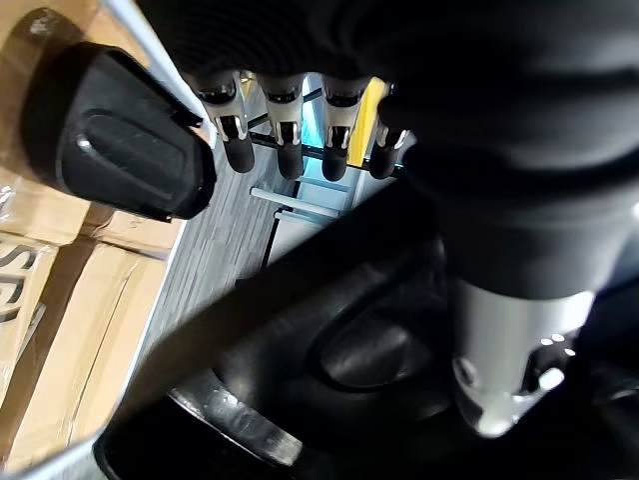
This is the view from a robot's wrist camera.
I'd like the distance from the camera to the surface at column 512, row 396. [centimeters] Depth: 13.0cm.
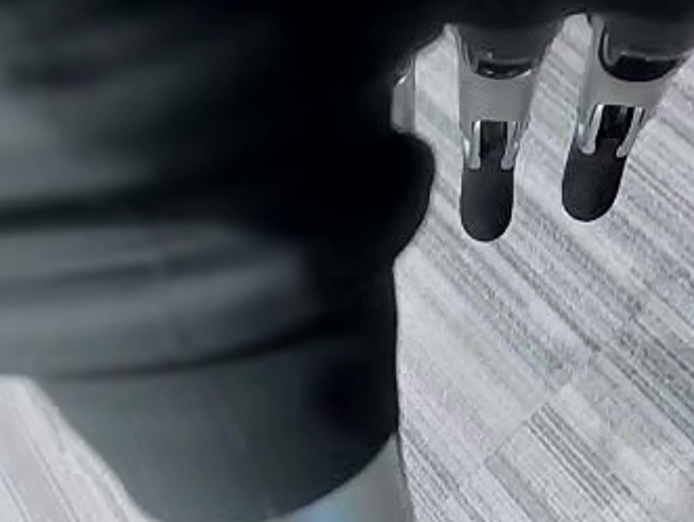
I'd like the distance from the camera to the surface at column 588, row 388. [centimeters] Depth: 54.2cm.
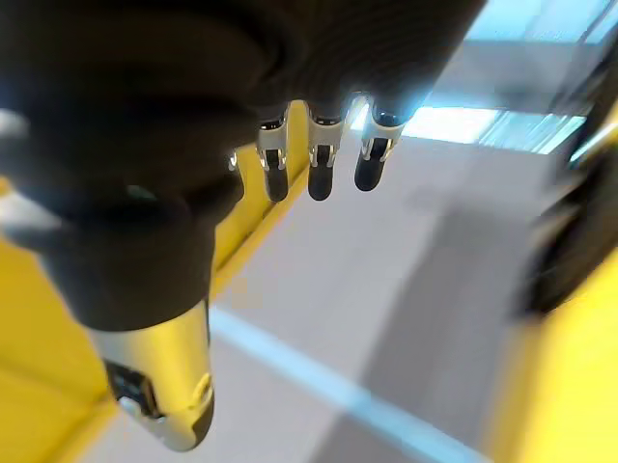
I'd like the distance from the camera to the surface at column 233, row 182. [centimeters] Depth: 6.9cm.
